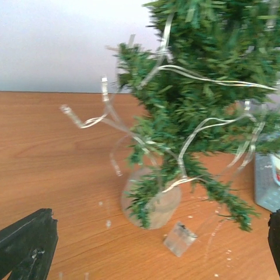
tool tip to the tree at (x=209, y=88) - 5.9 in
